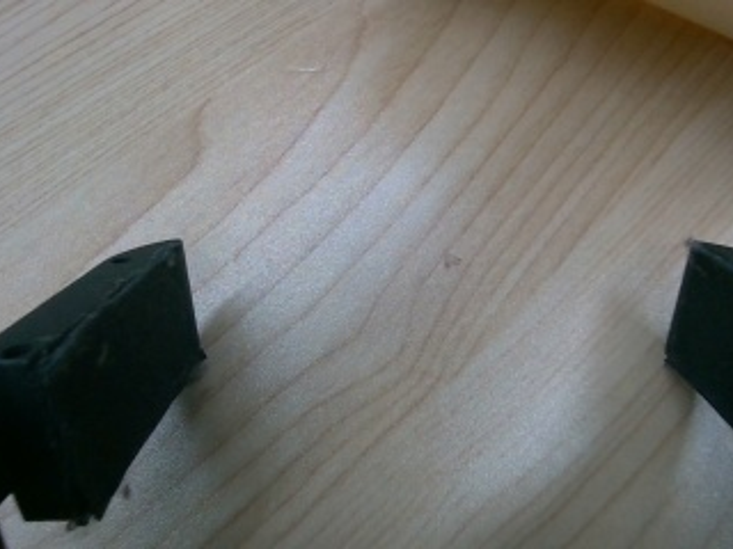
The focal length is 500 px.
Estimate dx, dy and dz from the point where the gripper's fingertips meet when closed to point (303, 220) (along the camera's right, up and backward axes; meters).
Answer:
(-0.025, 0.007, -0.002)

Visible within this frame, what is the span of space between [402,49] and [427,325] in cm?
7.3

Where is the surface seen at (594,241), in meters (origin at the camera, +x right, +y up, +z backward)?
(0.049, 0.007, -0.105)

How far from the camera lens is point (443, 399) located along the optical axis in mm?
95

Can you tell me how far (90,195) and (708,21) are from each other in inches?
5.96

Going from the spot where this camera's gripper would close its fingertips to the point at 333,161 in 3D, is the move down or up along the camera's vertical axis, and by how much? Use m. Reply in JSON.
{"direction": "up", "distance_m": 0.021}

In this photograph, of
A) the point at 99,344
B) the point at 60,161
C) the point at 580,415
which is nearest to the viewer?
the point at 99,344

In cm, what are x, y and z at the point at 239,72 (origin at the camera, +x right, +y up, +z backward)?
(-3.1, 5.0, -12.5)

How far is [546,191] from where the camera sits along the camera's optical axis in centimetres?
10.9

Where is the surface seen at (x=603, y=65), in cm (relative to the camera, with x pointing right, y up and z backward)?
(6.0, 5.3, -12.2)

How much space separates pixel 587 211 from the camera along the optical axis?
0.107m

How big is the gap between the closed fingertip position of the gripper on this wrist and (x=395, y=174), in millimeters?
19

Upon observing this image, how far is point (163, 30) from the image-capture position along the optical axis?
0.131 metres

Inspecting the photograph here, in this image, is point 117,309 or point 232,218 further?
point 232,218

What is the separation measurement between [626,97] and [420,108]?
5.1 centimetres

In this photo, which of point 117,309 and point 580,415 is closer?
point 117,309

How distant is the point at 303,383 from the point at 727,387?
0.072 metres

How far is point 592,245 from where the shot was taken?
10.4 centimetres

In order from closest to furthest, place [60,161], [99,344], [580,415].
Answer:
[99,344] → [580,415] → [60,161]

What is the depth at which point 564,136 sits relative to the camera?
4.51 inches

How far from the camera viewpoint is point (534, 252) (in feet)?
0.342

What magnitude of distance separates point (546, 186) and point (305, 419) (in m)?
0.072

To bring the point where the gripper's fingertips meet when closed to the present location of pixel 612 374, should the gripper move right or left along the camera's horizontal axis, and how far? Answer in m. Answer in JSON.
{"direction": "right", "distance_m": 0.037}

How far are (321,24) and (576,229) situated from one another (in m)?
0.083

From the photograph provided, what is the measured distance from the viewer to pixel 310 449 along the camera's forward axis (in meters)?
0.093

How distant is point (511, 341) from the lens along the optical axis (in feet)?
0.321
